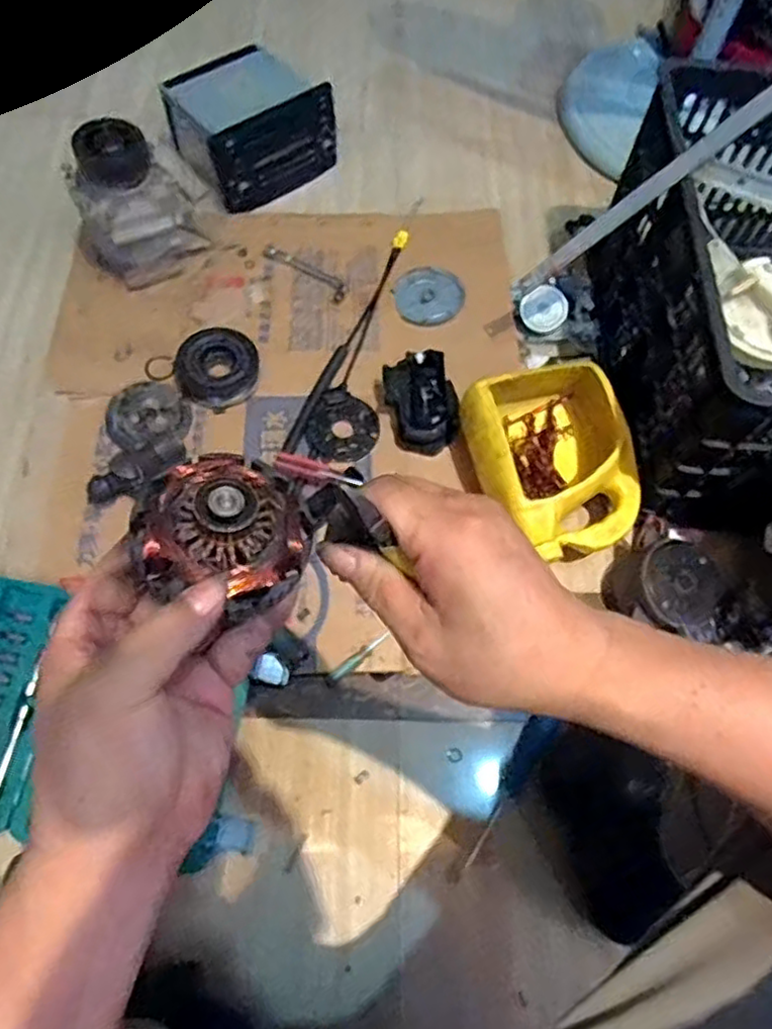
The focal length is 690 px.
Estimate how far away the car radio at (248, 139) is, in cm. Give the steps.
Edges: (176, 151), (331, 86)
Actual size: about 26.1 cm
Size in pixels = sqrt((331 - 176)^2 + (151 - 86)^2) = 168 px
Depth = focal length * actual size / size in pixels = 690 * 26.1 / 168 = 107.2 cm
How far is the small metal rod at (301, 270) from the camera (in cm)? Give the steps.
Edges: (267, 246), (345, 296)
Actual size: about 13.8 cm
Size in pixels = sqrt((345 - 267)^2 + (296 - 246)^2) = 93 px
Depth = focal length * actual size / size in pixels = 690 * 13.8 / 93 = 102.4 cm
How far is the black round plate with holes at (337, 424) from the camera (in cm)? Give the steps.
Edges: (342, 384), (342, 462)
Actual size: about 10.0 cm
Size in pixels = 462 - 384 = 78 px
Depth = focal length * actual size / size in pixels = 690 * 10.0 / 78 = 88.5 cm
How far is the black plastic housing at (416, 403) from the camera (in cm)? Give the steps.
Edges: (428, 349), (428, 456)
Actual size: about 13.7 cm
Size in pixels = 456 - 349 = 107 px
Depth = focal length * actual size / size in pixels = 690 * 13.7 / 107 = 88.3 cm
